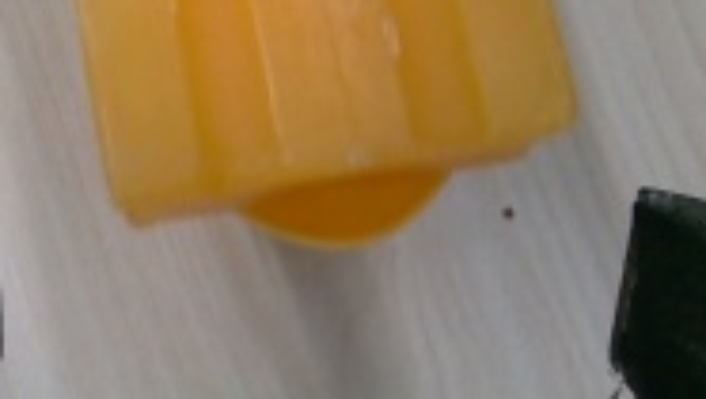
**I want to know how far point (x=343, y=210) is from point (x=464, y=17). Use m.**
~0.040 m

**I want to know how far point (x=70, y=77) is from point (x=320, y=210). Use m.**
~0.089 m

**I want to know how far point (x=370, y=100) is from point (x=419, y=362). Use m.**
~0.093 m

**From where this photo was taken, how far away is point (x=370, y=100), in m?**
~0.127 m

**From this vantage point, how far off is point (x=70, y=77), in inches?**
~7.8 in

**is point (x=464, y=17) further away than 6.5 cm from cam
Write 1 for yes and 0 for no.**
1

